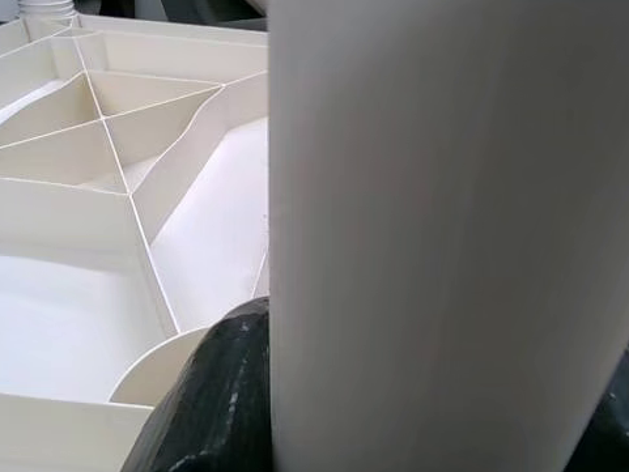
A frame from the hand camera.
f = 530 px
> Find the distance between the spot at pixel (544, 179) and the camera.
a) 5 cm b) 25 cm c) 54 cm d) 12 cm
a) 5 cm
> How far is the spot at pixel (222, 411) from where the picture was taken?
a) 2 cm b) 3 cm c) 6 cm d) 1 cm
c) 6 cm
> depth of the spot at pixel (525, 83)
a) 5 cm b) 3 cm
a) 5 cm
> distance camera the spot at pixel (589, 105)
a) 5 cm b) 9 cm
a) 5 cm
> distance camera the spot at pixel (591, 117)
a) 10 cm b) 3 cm c) 5 cm
c) 5 cm
> Tell me if the spot at pixel (420, 12) is nearer to the camera than 4 cm.
a) Yes b) No
b) No
> Estimate the camera's range to the spot at pixel (438, 132).
a) 3 cm b) 1 cm c) 5 cm
c) 5 cm
